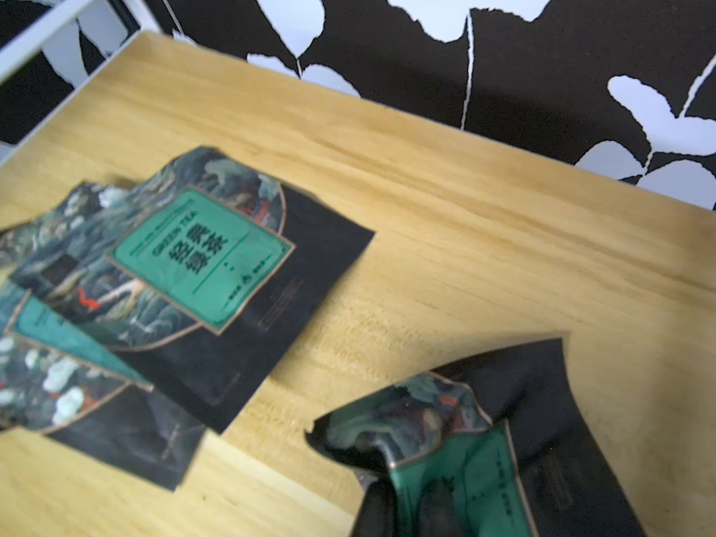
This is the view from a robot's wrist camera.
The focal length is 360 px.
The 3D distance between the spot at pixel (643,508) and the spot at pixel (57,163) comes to 25 cm.
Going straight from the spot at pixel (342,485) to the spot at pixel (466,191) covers 10 cm.
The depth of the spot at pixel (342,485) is 10 cm.
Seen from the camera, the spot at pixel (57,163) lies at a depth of 18 cm.
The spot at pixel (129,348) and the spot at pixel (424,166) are 12 cm apart.
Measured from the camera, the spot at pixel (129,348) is 12 cm away.
